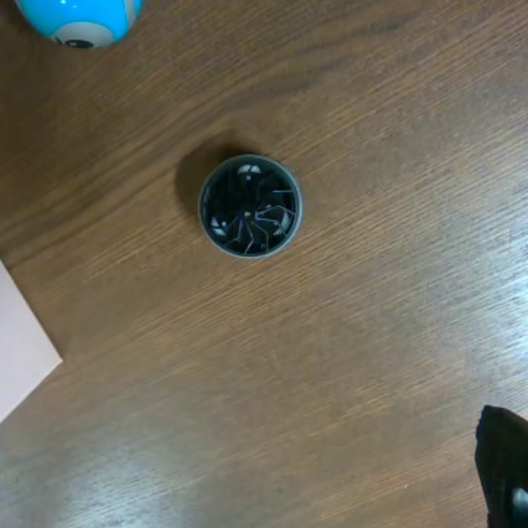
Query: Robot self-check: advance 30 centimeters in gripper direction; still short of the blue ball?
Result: Nope
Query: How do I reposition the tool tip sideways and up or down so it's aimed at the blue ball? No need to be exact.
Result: Left 6 centimeters; up 8 centimeters
